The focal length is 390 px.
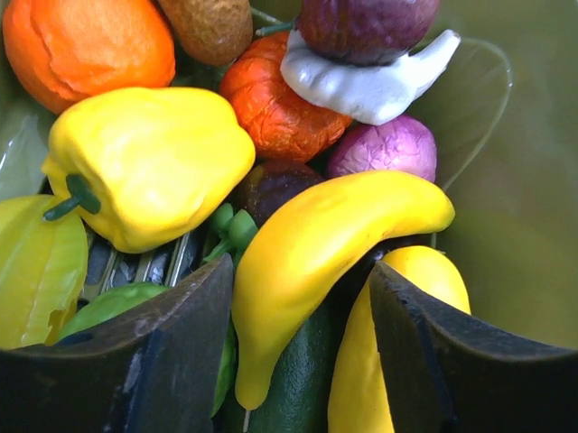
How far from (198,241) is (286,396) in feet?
0.33

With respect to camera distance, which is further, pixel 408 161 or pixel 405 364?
pixel 408 161

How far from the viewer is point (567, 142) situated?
180mm

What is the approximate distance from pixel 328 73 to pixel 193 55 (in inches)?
3.06

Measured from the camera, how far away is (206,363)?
11.4 cm

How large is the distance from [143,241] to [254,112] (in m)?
0.09

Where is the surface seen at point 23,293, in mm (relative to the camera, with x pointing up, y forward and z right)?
(-29, 149, -100)

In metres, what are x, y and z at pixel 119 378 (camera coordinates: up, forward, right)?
(-0.026, 0.064, -0.027)

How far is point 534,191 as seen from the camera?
0.626 feet

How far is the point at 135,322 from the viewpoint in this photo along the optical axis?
0.288ft

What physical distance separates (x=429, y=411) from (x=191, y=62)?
211 millimetres

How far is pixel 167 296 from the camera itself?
0.347 ft

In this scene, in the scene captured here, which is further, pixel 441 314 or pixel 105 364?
pixel 441 314

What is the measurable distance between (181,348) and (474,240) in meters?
0.18

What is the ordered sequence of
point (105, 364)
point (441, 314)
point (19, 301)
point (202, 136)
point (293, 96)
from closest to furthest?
1. point (105, 364)
2. point (441, 314)
3. point (19, 301)
4. point (202, 136)
5. point (293, 96)

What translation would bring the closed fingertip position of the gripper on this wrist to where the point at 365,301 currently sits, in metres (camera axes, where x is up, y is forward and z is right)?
(-0.018, 0.022, 0.030)

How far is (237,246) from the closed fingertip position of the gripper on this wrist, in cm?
5.4

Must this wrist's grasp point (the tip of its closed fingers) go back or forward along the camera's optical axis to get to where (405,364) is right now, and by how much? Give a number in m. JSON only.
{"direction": "back", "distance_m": 0.056}

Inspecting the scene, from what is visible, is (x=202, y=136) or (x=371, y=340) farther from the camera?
(x=202, y=136)

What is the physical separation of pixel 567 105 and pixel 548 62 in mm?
25

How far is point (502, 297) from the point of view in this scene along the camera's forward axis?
190mm

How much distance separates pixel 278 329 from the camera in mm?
143

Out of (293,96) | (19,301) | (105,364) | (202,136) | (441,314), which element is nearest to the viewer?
(105,364)

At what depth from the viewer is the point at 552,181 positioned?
0.18m

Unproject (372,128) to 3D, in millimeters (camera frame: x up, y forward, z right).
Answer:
(51, 223, 48)

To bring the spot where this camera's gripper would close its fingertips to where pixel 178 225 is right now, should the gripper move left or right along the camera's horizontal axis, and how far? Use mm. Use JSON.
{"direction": "left", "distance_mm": 52}

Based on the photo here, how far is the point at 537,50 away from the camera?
0.19 m
